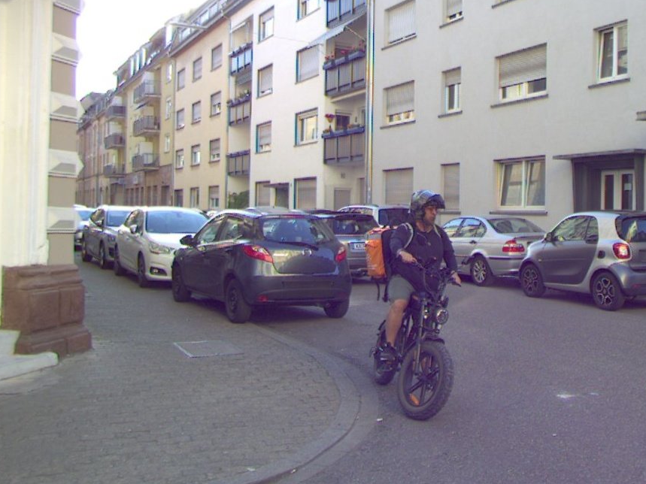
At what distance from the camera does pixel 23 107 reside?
7.07 meters

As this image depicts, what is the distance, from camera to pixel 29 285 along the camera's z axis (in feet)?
23.3

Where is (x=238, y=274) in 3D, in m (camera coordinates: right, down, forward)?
(-1.07, 0.39, 9.63)

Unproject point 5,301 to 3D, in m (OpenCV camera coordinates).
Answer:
(-2.91, 0.52, 7.12)

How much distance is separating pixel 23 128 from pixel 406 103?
1938 centimetres

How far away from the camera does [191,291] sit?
1244 centimetres

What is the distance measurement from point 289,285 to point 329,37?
2271 centimetres

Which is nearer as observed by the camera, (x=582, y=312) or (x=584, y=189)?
(x=582, y=312)

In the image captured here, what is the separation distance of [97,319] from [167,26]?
50281mm

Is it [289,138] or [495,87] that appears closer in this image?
[495,87]

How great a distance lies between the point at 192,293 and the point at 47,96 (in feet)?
16.9

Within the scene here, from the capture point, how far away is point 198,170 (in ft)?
157

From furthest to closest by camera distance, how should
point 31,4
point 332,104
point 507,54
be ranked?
1. point 332,104
2. point 507,54
3. point 31,4

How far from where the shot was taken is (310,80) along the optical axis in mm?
31553

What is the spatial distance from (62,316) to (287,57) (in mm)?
27909

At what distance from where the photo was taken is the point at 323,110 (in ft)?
101

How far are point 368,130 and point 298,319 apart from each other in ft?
57.9

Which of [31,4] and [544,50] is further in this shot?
[544,50]

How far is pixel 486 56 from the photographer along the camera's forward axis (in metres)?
20.3

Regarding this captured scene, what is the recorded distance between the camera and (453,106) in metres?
21.9

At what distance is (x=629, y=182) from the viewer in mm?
16399

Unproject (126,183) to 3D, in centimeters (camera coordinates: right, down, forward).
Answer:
(-1806, -535, 7025)

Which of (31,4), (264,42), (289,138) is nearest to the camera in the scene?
(31,4)
